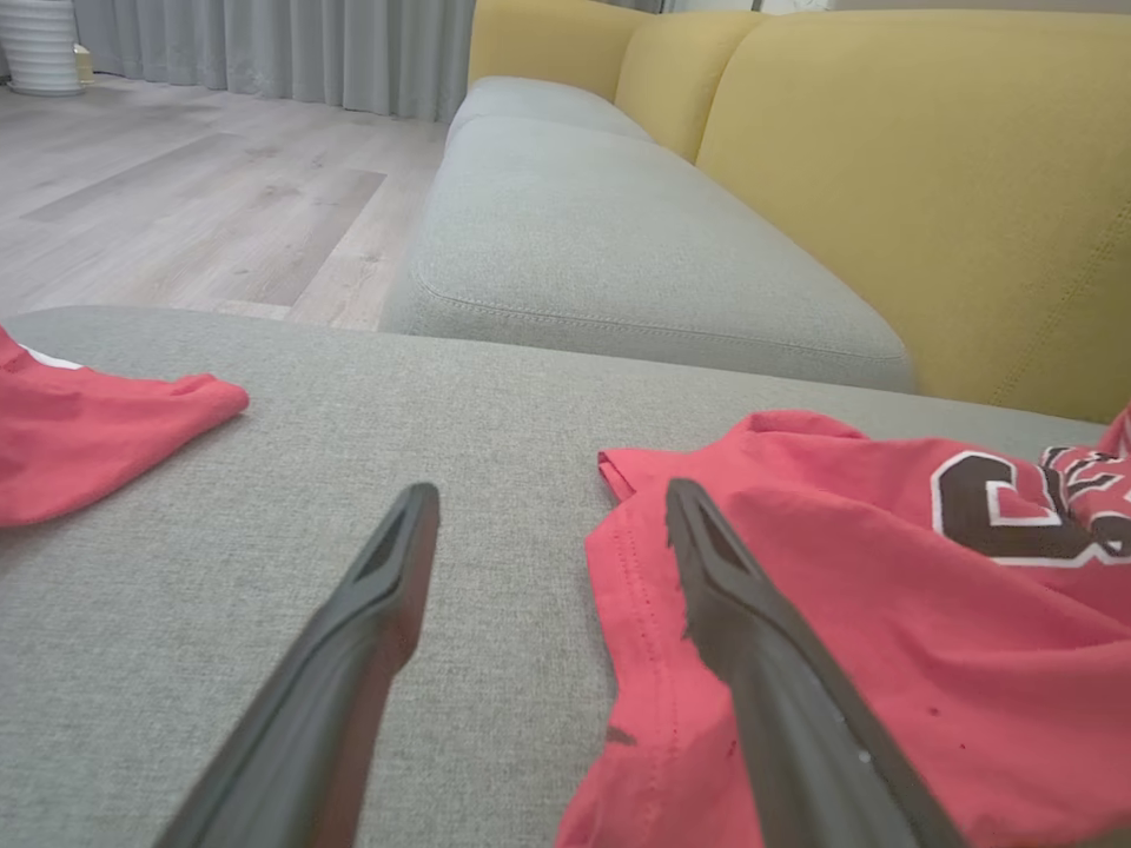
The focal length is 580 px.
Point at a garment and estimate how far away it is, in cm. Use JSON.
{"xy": [1047, 604], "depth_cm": 17.1}
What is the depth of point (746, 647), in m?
0.076
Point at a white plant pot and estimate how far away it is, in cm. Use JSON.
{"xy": [47, 72], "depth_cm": 237.1}
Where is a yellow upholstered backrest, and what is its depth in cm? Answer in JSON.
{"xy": [1026, 166], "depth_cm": 54.6}
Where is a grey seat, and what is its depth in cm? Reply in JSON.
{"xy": [73, 640], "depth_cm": 16.5}
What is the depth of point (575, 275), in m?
0.561
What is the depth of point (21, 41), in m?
2.283
